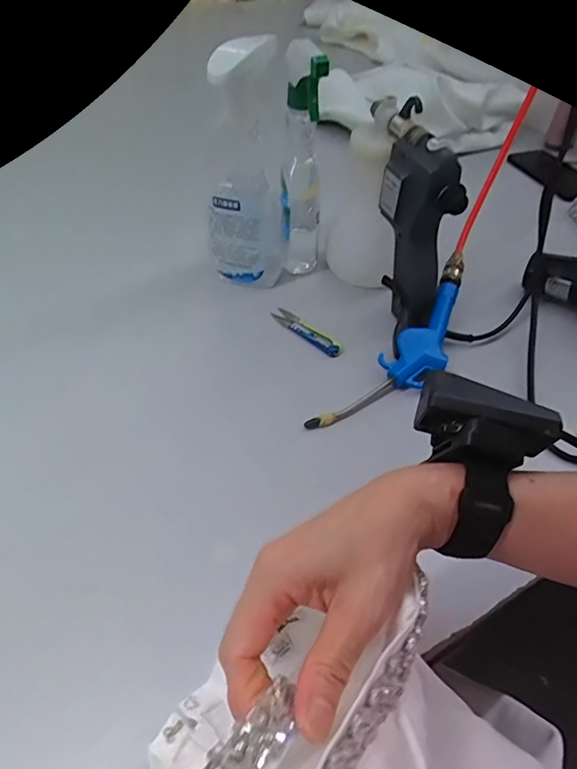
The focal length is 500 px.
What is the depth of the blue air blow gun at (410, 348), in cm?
52.5
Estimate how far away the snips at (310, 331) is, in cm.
57.1
